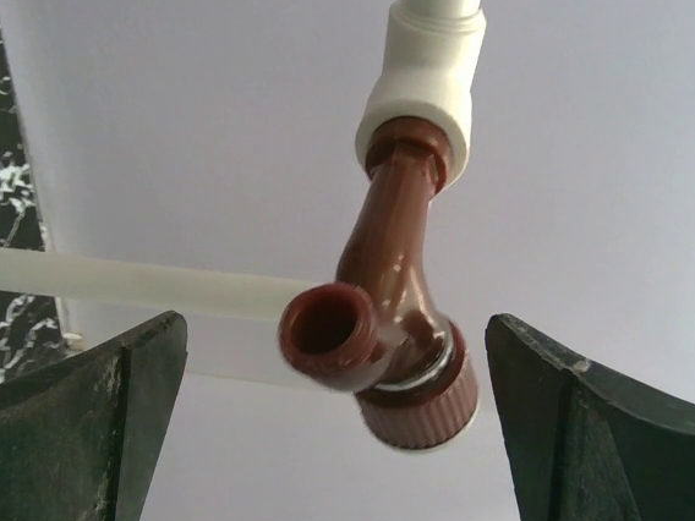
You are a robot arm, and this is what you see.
Operator: The point at x=674, y=206 — depth in millimetres? Format: JSON
Robot: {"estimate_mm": 571}
Operator: In three-dimensional space, how far apart are the brown faucet near x=393, y=289 and the point at x=437, y=86 in millimetres? Format: JSON
Robot: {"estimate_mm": 78}
Operator: Measure how far the point at x=212, y=241 and the point at x=193, y=230 are from each other. Use millimetres. Format: JSON
Robot: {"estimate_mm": 25}
